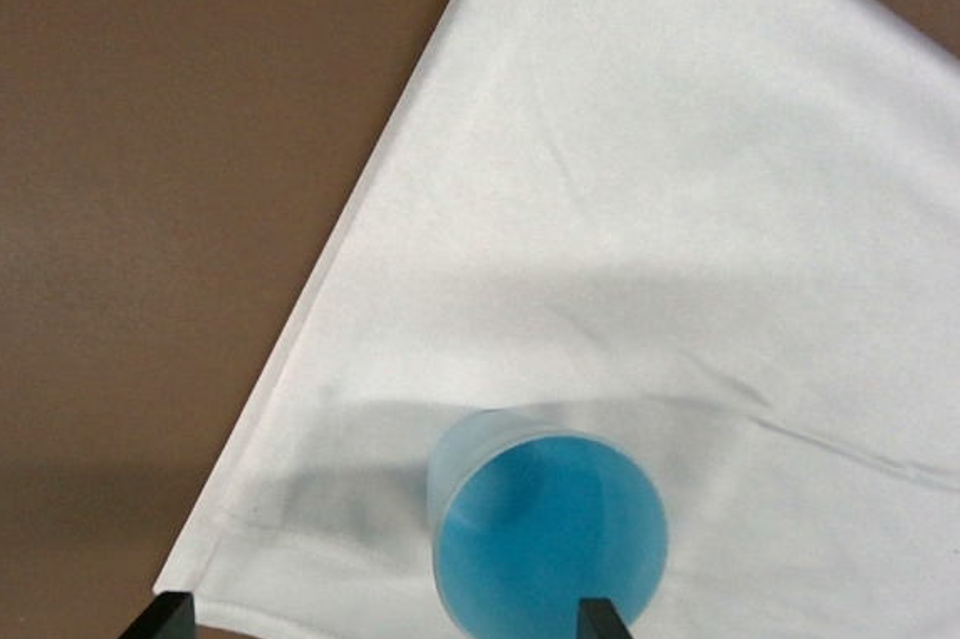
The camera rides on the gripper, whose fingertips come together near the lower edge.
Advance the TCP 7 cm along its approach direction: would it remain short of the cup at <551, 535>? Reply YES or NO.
YES.
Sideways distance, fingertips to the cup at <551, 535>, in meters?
0.06 m right.
